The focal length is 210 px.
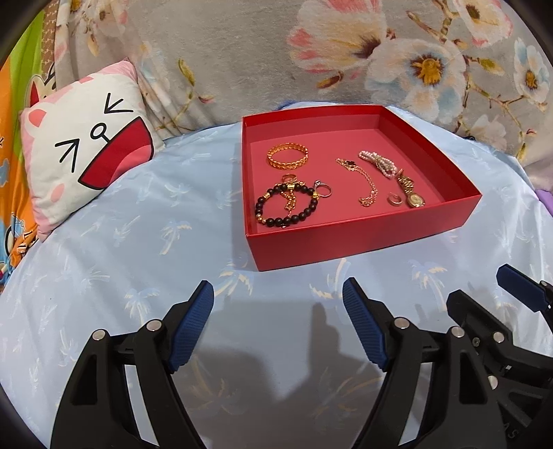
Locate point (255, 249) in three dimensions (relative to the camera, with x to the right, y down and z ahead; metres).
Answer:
(-0.015, 0.018, 0.152)

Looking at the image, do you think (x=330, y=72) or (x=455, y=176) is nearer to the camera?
(x=455, y=176)

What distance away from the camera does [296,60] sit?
0.304m

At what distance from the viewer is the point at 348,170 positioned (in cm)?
26.0

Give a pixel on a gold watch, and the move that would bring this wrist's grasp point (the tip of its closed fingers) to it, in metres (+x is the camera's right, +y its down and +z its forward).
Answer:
(411, 192), offset (0.163, -0.073, 0.087)

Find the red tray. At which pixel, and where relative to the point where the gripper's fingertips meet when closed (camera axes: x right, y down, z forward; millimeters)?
[363, 238], offset (70, -23, 30)

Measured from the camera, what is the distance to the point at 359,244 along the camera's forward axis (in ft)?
0.543

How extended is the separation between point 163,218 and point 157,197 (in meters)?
0.058

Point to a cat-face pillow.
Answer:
(86,145)

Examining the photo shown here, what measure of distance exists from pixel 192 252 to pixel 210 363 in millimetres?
111

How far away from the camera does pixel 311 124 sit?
323 mm

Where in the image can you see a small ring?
[323, 189]

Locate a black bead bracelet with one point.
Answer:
(287, 207)

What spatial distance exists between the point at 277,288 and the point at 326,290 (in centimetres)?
3.9

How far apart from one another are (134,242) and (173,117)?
0.372 metres

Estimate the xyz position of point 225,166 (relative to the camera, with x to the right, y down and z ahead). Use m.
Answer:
(-0.078, -0.087, 0.307)

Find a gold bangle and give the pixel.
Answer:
(287, 156)

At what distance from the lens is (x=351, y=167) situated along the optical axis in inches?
10.35

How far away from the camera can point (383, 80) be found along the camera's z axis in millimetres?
294

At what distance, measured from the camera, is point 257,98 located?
38.5cm

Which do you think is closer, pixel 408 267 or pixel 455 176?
pixel 408 267

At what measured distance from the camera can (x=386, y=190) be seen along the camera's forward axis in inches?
9.01

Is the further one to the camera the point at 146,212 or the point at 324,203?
the point at 146,212
